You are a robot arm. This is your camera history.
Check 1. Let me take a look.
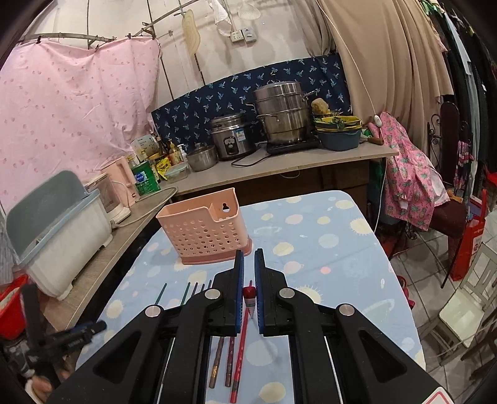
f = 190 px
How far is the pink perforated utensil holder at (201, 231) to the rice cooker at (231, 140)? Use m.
0.762
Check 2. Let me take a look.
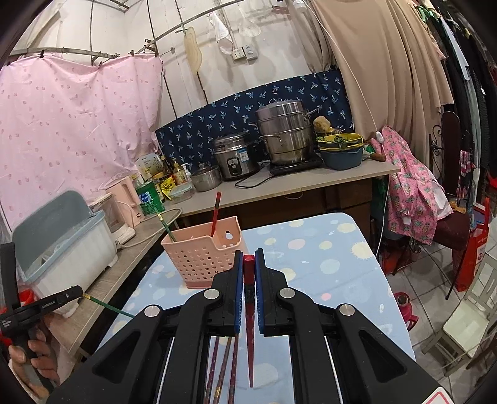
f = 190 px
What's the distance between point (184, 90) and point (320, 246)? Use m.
1.458
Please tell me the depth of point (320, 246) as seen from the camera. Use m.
0.460
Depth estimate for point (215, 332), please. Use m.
0.062
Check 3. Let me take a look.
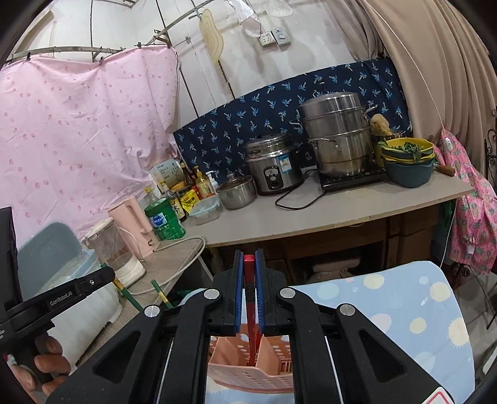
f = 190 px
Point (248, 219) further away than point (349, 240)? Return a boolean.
True
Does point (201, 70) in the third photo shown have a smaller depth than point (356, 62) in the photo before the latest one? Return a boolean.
False
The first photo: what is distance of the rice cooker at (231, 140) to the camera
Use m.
1.031
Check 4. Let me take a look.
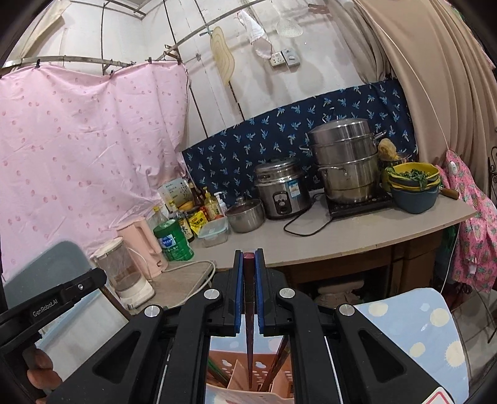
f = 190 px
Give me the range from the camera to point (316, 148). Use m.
0.703
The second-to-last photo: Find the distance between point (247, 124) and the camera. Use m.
1.029
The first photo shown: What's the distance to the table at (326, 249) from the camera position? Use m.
0.376
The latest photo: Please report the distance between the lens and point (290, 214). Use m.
0.863
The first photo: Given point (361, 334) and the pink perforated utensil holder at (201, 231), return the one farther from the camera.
pink perforated utensil holder at (201, 231)
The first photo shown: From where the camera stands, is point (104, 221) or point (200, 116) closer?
point (104, 221)
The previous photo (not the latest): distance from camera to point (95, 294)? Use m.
0.328
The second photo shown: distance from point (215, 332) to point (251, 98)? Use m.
1.328
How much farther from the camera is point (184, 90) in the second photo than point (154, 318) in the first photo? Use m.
1.183
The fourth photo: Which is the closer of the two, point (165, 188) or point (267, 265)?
point (267, 265)
